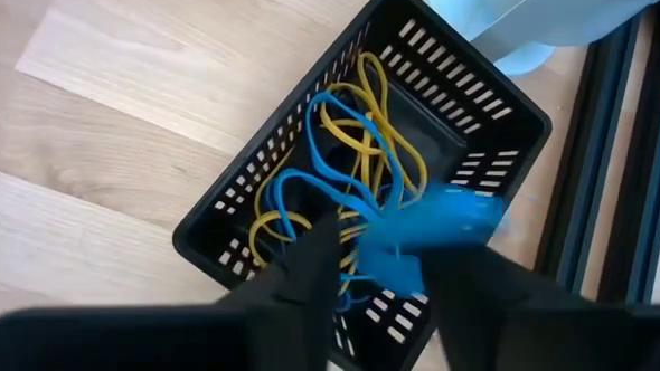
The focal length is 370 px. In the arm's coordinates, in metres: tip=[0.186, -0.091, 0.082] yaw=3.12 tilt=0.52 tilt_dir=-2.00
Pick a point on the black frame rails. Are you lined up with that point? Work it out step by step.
Black frame rails: at (619, 192)
Spot straight below the gripper: (327, 220)
Gap right in the image ≈ 0.216 m
Gap up in the image ≈ 0.019 m
Image right, in the arm's axes = (cos(yaw), sin(yaw)) = (cos(3.12), sin(3.12)) = (-1.000, 0.022)
Image up, in the arm's axes = (-sin(yaw), cos(yaw)) = (-0.022, -1.000)
Move = gap right × image right + gap up × image up = 0.216 × (-1.000, 0.022) + 0.019 × (-0.022, -1.000) = (-0.216, -0.014) m
Target = tip + move = (0.186, -0.091) + (-0.216, -0.014) = (-0.030, -0.105) m
Length of the move = √((-0.216)² + (-0.014)²) = 0.216 m
Lined up (within 0.02 m)? 0.216 ≥ 0.02, so no
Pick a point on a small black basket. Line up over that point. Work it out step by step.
Small black basket: at (361, 181)
Spot straight below the gripper: (327, 220)
Gap right in the image ≈ 0.012 m
Gap up in the image ≈ 0.019 m
Image right, in the arm's axes = (cos(yaw), sin(yaw)) = (cos(3.12), sin(3.12)) = (-1.000, 0.022)
Image up, in the arm's axes = (-sin(yaw), cos(yaw)) = (-0.022, -1.000)
Move = gap right × image right + gap up × image up = 0.012 × (-1.000, 0.022) + 0.019 × (-0.022, -1.000) = (-0.012, -0.019) m
Target = tip + move = (0.186, -0.091) + (-0.012, -0.019) = (0.174, -0.110) m
Length of the move = √((-0.012)² + (-0.019)²) = 0.022 m
Lined up to begin with (within 0.02 m)? 0.022 ≥ 0.02, so no
